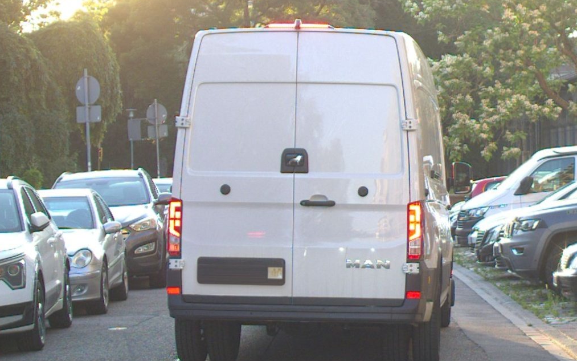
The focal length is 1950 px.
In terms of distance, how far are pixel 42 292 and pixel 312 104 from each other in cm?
362

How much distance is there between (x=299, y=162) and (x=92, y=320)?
725cm

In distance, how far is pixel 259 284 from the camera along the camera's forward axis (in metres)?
14.2

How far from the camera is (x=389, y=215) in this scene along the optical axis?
14133 mm

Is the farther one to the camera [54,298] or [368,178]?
[54,298]

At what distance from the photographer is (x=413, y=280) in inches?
556

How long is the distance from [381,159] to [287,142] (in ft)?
2.28

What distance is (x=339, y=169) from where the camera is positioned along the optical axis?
559 inches

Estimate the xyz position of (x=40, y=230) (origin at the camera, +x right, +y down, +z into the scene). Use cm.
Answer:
(-222, 44, 1757)

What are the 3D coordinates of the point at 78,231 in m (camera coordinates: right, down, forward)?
(-2.13, 0.51, 19.93)

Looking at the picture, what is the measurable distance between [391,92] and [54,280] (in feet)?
14.0

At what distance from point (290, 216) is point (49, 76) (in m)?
35.7

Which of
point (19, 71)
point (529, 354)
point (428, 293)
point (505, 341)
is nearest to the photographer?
point (428, 293)

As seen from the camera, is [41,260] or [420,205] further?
[41,260]

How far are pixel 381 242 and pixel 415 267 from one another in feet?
1.01

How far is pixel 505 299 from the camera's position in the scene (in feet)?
80.7

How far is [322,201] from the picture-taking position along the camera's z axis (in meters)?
14.2

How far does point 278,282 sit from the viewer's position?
558 inches

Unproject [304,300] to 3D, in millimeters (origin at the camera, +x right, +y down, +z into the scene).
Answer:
(115, 870, 14187)

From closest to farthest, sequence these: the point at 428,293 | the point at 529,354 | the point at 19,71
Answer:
the point at 428,293, the point at 529,354, the point at 19,71

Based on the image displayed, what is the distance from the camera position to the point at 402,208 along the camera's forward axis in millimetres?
14143

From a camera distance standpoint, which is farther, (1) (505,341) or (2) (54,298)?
(1) (505,341)

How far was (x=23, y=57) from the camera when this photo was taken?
4866 centimetres
